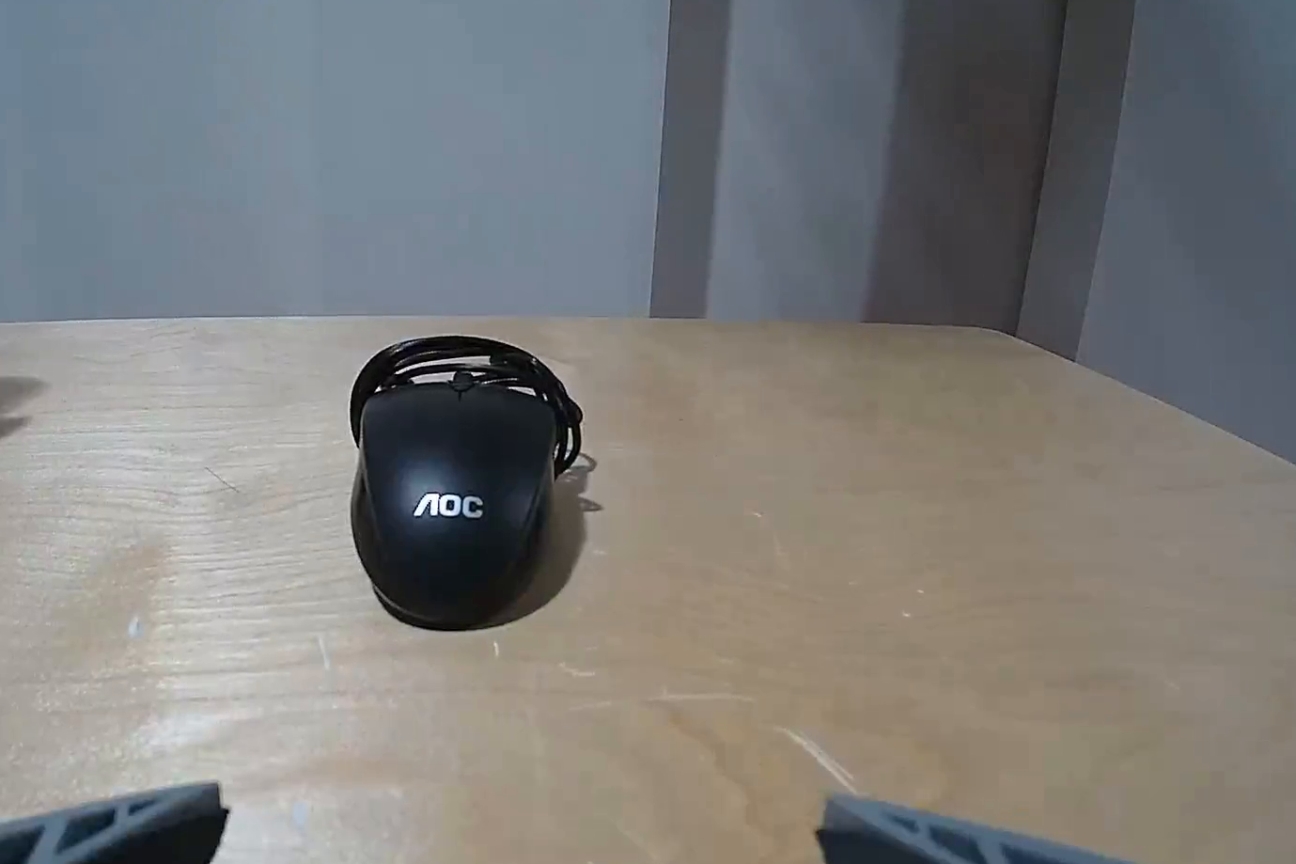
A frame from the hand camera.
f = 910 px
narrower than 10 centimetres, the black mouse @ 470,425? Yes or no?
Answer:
yes
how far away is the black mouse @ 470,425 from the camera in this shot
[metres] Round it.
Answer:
0.25
